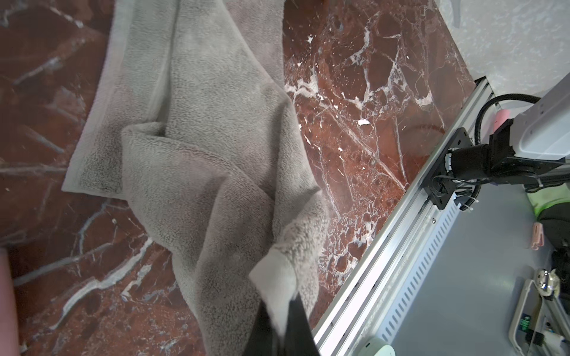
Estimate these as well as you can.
how far away is the spot at pixel column 166, row 282 from the camera in this shot
In centimetres, please. Roughly is fine. Spell it out.
Answer:
Twenty-two centimetres.
Compute the depth of the spot at pixel column 99, row 276 in camera coordinates. In centimetres, please. Roughly is fine. Spell it out.
Answer:
Twenty centimetres.
Is it more than 20 centimetres from the camera to the spot at pixel column 403, row 115?
Answer:
Yep.
